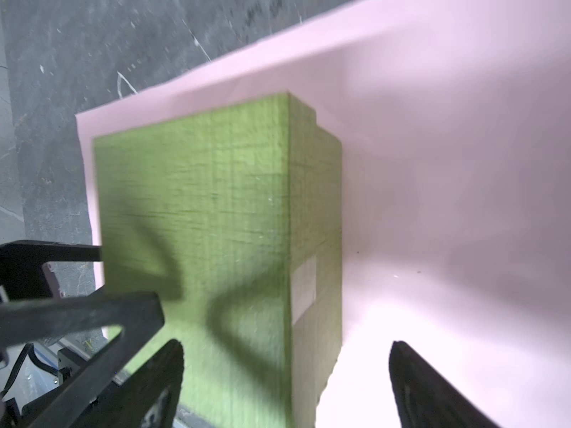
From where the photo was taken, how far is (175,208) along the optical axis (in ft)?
0.36

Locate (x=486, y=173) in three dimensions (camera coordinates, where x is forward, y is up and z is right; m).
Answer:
(0.114, 0.018, 0.096)

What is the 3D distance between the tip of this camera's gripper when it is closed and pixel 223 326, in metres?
0.03

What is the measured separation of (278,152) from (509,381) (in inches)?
5.98

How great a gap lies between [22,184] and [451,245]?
631 millimetres

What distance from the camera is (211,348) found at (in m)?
0.11

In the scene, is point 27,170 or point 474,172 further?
point 27,170

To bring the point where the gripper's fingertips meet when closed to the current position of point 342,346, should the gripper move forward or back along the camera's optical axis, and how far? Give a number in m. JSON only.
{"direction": "forward", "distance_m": 0.062}

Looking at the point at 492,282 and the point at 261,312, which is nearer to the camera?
the point at 261,312

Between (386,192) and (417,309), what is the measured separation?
0.210ft

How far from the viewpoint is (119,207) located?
133mm

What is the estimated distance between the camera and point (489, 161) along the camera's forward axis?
11.3 centimetres

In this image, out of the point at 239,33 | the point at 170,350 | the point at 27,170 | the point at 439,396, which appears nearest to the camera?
the point at 439,396

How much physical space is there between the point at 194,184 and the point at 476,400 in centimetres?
17.3

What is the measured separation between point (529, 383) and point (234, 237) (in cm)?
15.3

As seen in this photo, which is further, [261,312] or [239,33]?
[239,33]

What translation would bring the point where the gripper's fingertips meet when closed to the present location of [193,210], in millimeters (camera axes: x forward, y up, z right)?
(10, 52, -40)

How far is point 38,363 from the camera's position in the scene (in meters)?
0.39

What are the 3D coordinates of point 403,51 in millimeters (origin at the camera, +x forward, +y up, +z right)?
(126, 80, 62)

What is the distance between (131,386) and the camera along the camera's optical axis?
0.07 metres

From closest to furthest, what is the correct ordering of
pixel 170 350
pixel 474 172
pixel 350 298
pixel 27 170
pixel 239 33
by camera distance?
pixel 170 350 → pixel 474 172 → pixel 350 298 → pixel 239 33 → pixel 27 170

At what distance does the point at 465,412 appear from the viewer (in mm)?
58

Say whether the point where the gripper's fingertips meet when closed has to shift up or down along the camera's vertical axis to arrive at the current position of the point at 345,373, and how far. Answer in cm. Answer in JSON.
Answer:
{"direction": "down", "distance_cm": 4.8}

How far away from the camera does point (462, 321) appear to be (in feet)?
0.41

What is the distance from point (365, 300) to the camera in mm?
147

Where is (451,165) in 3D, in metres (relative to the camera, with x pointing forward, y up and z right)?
(0.120, 0.023, 0.084)

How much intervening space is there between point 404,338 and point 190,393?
11.8 centimetres
